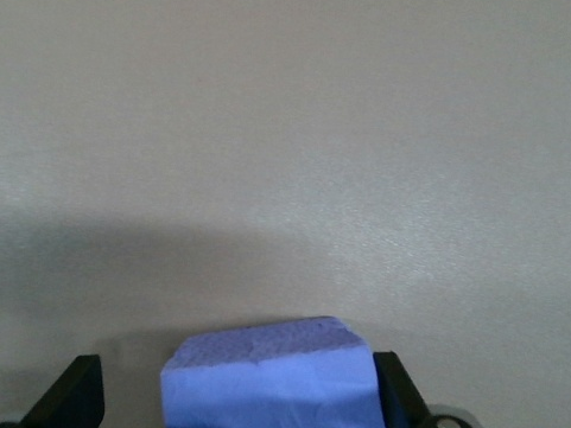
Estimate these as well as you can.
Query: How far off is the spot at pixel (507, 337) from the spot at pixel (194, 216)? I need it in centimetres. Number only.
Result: 13.5
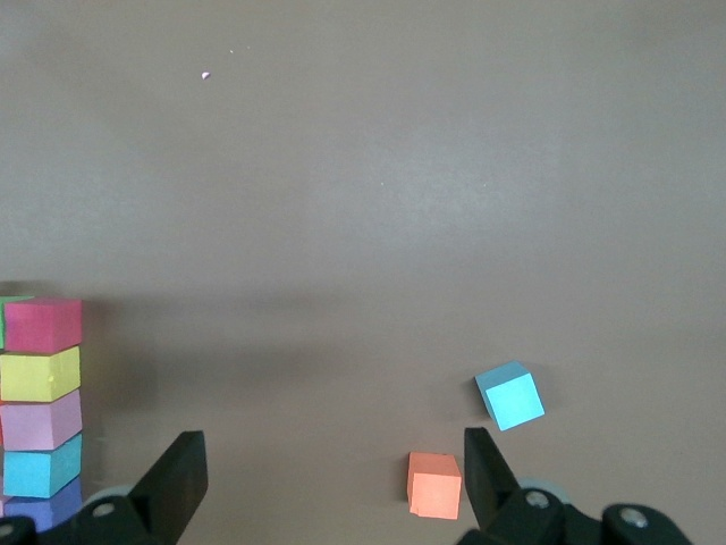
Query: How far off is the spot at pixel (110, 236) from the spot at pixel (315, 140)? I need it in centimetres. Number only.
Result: 30.6
